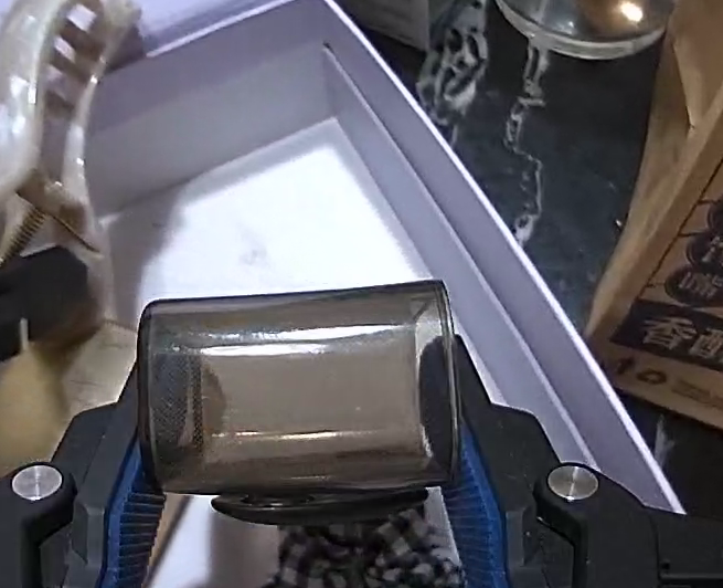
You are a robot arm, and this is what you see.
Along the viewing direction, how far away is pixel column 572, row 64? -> 23 centimeters
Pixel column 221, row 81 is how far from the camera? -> 19 centimeters
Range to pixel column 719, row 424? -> 16 centimeters
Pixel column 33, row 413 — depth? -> 14 centimeters
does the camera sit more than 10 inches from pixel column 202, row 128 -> no
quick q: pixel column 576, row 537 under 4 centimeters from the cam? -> no
